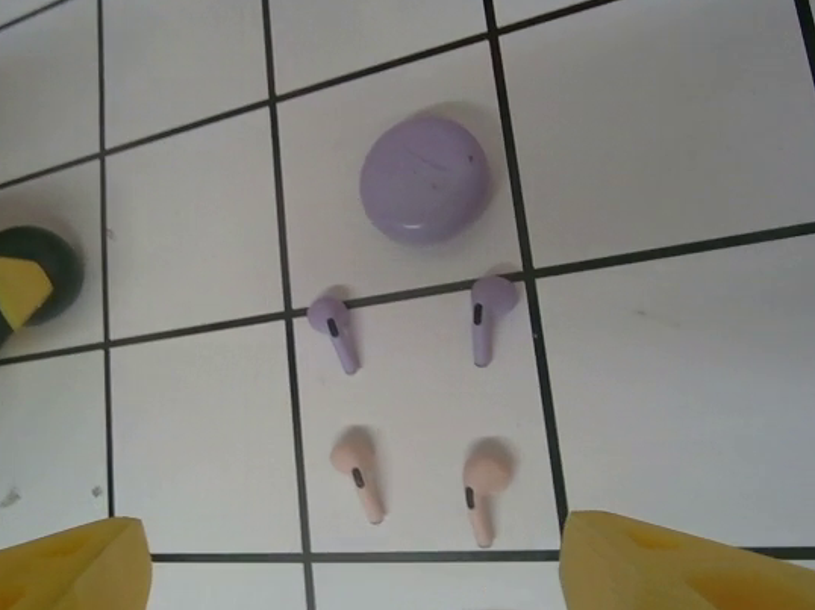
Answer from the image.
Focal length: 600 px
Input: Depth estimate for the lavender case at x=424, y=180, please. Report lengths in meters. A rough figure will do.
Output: The depth is 0.22 meters.
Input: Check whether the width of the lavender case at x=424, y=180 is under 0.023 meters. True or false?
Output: false
